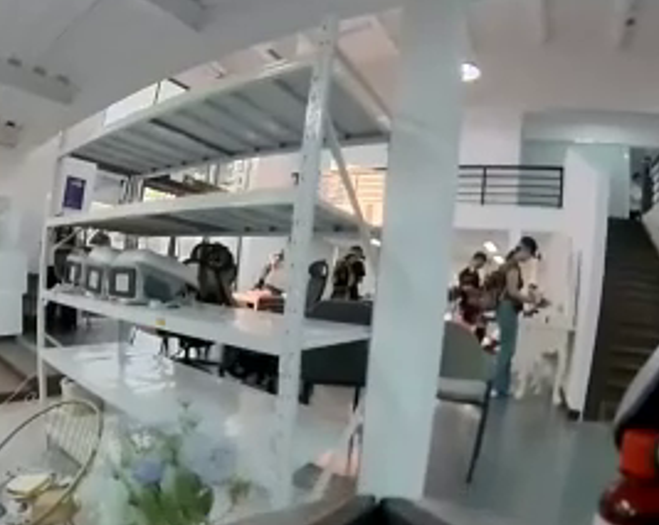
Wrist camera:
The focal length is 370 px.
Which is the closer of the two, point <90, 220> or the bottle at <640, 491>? The bottle at <640, 491>.
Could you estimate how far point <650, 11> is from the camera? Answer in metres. 4.087 metres.
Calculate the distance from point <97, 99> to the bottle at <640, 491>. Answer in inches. 157.3 inches.
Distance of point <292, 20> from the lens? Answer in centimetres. 194.5 centimetres.
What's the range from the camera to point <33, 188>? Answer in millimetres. 4219 millimetres.
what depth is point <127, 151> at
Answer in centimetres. 200.4 centimetres.
